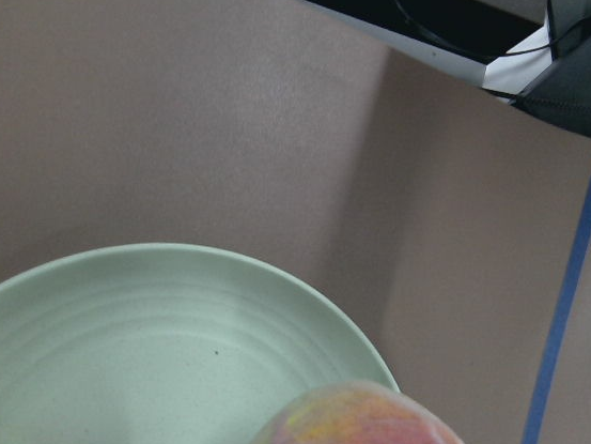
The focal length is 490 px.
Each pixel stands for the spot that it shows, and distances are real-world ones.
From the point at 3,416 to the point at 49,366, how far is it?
0.084ft

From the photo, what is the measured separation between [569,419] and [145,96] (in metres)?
0.30

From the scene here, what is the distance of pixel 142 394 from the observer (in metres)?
0.22

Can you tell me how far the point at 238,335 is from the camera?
23.6 centimetres

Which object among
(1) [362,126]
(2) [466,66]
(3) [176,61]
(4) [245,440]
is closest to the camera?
(4) [245,440]

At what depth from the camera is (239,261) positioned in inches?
8.82

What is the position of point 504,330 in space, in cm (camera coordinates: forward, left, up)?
(27.9, -12.0, -6.2)

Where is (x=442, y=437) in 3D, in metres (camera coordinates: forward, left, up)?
(0.176, -0.053, -0.077)

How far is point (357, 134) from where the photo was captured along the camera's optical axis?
272mm

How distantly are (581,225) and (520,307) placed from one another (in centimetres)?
7.0

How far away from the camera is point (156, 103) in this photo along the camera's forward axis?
248 millimetres

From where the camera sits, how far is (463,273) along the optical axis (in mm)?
277

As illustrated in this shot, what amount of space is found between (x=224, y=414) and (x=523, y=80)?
34.7 cm

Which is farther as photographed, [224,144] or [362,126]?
[362,126]

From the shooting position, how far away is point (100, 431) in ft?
0.71

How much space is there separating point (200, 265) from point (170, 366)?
49 mm

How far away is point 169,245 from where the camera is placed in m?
0.22

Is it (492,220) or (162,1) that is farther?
(492,220)

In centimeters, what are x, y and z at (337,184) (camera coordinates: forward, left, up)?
(26.6, -2.3, 2.0)

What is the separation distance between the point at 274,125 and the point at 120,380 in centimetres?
14.4

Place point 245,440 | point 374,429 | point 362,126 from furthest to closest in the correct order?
1. point 362,126
2. point 245,440
3. point 374,429

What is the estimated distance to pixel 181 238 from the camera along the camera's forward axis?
0.24m

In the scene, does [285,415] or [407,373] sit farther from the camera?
[407,373]
